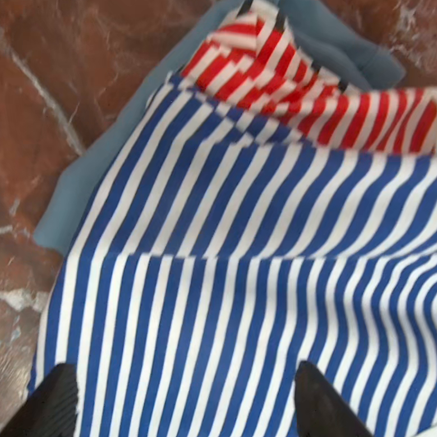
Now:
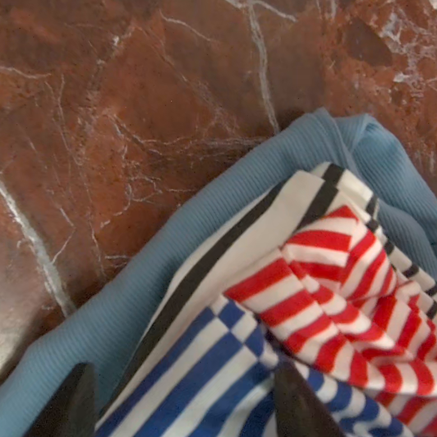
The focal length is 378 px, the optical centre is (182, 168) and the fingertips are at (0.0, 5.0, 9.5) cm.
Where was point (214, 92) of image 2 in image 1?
out of view
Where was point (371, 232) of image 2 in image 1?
[277, 31]
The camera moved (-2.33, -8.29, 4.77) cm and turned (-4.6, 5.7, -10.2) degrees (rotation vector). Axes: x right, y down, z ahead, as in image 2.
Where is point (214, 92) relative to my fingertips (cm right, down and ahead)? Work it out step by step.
Same point in image 1: out of view, so can't triangulate
Depth ≈ 14.9 cm
Right of the camera ≈ 1.2 cm
Down from the camera ≈ -2.8 cm
From the fingertips = (right, down, depth) - fingertips = (1.2, -2.8, 14.9) - (0.0, 5.0, 9.5) = (1.2, -7.8, 5.4) cm
Would closing now pinch that exact spot? no
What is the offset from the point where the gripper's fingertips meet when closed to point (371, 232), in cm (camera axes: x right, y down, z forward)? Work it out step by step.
Same point in image 1: (277, 31)
Lens distortion: small
With the camera's turn undone = (277, 31) rotated by (4.6, -5.7, 10.2) degrees = (266, 15)
Parallax in y = 15 - 232 = -217 px
Pixels from centre = 15 - 168 = -153 px
Depth = (focal length · move down - pixels from centre · move ahead) / parallax = (378 · (-8.29) - (-153) · 4.77) / (-217) = (-3133.62 - (-729.81)) / (-217) = -2403.81 / (-217) = 11.1 cm
Right of the camera ≈ 5.5 cm
Down from the camera ≈ 1.7 cm
From the fingertips = (right, down, depth) - fingertips = (5.5, 1.7, 11.1) - (0.0, 5.0, 9.5) = (5.5, -3.3, 1.6) cm
Would closing now pinch that exact spot? no
